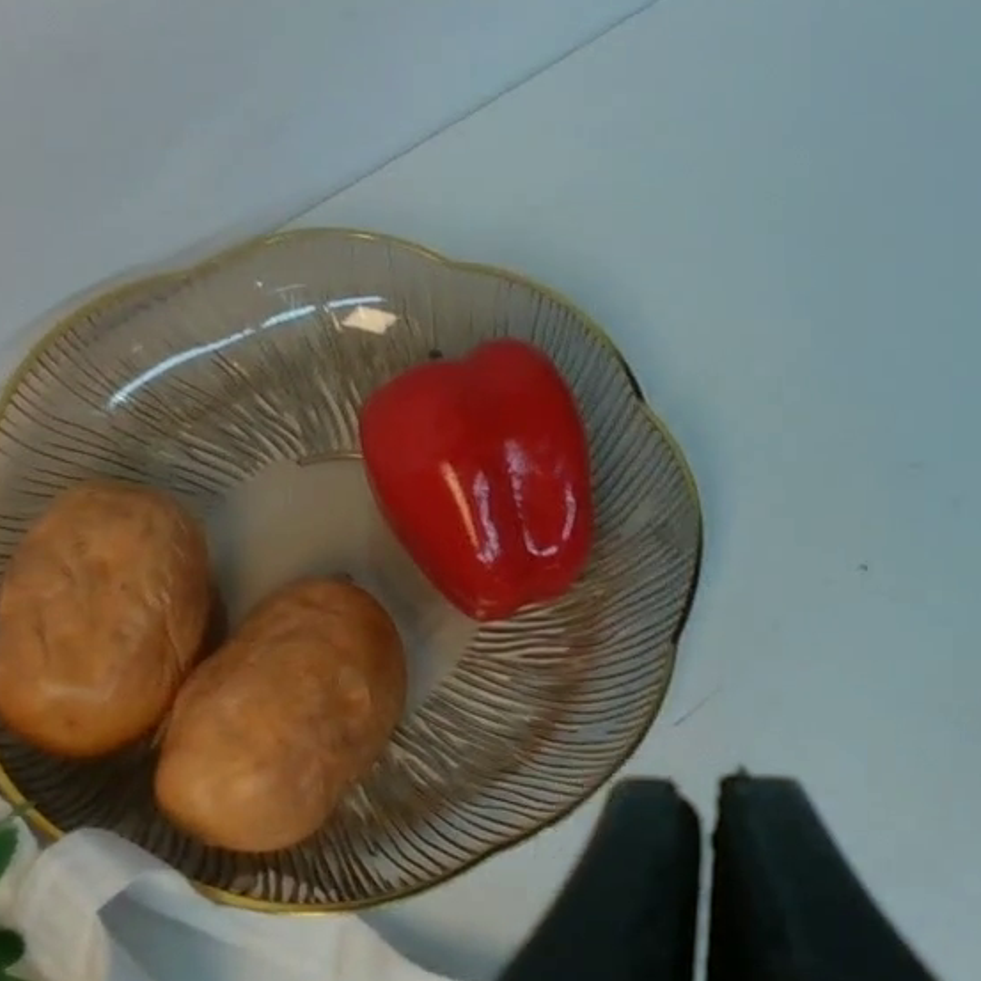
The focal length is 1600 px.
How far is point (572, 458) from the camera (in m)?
0.531
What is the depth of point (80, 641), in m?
0.480
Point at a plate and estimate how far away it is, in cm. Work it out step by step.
Position in the image: (199, 380)
Endpoints: (215, 895), (410, 243)
Apparent size = sqrt((410 - 215)^2 + (895 - 243)^2) = 681 px
True size: about 24.0 cm
Depth = focal length * true size / apparent size = 1600 * 24.0 / 681 = 56.4 cm
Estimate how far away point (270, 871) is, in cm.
49.6
